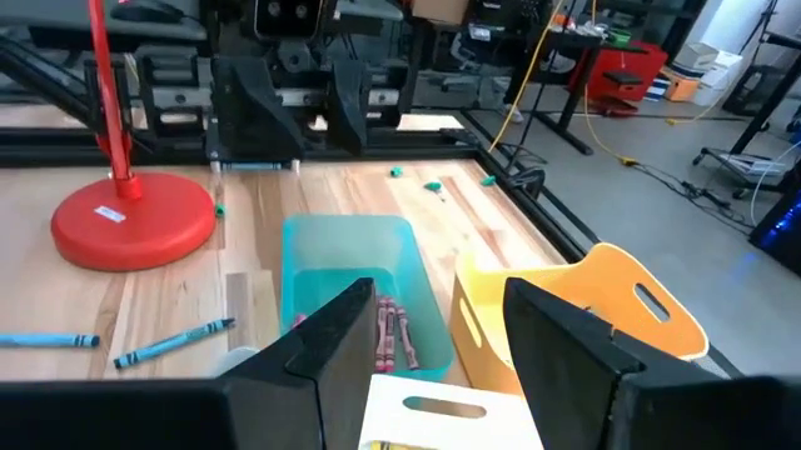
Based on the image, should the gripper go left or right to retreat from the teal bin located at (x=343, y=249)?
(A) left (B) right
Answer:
B
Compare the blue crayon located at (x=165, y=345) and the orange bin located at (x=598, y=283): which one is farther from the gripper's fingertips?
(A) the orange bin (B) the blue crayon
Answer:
A
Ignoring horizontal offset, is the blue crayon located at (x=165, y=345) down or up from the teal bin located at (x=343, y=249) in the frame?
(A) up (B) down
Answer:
B
